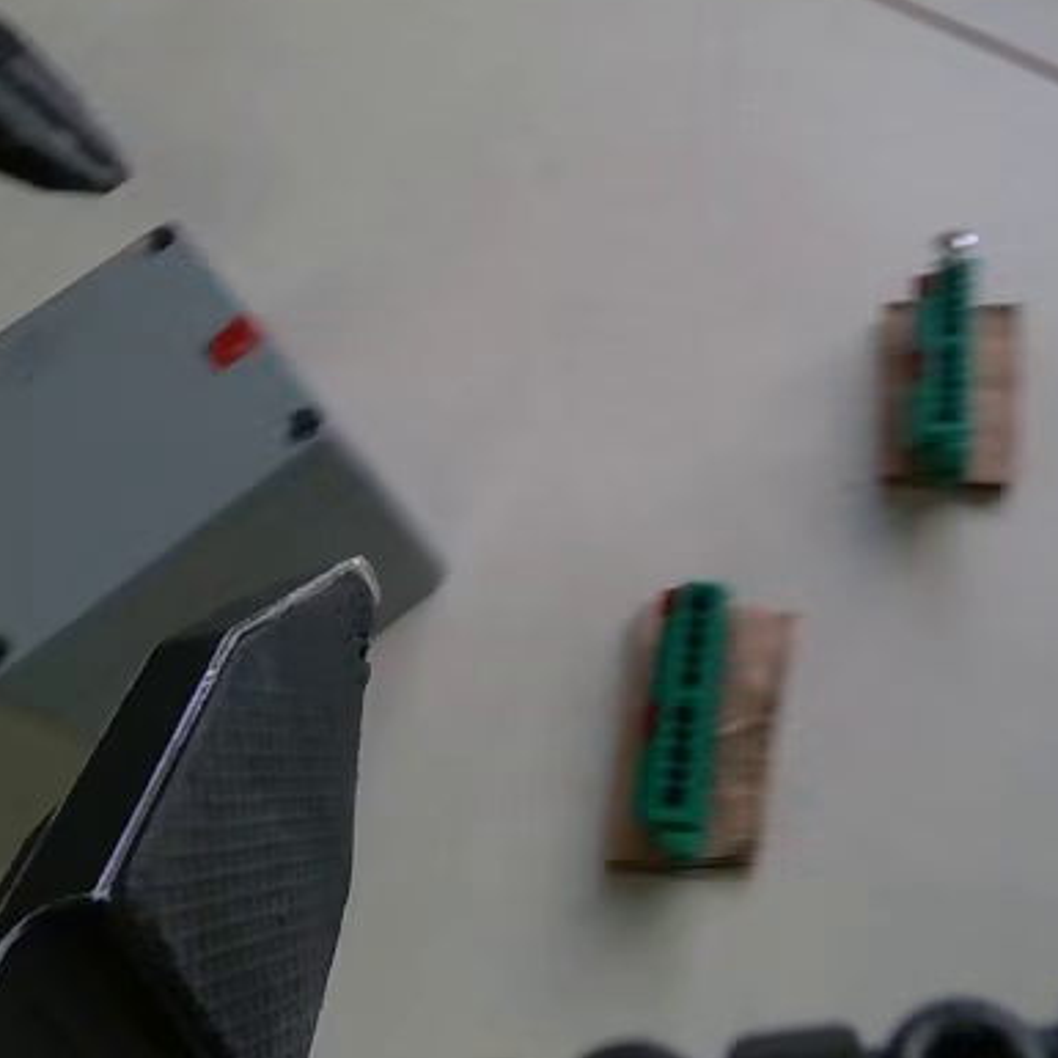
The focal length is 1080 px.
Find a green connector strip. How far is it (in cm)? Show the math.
Pixel: (677, 773)
Opposite edges: (668, 855), (695, 584)
Size in pixels = √((695 - 668)² + (855 - 584)²) = 272 px
Real size ≈ 4.8 cm
Depth = focal length · real size / size in pixels = 1080 · 4.8 / 272 = 19.1 cm
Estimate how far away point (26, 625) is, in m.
0.17
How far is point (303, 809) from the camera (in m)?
0.08
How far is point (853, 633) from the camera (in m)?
0.20
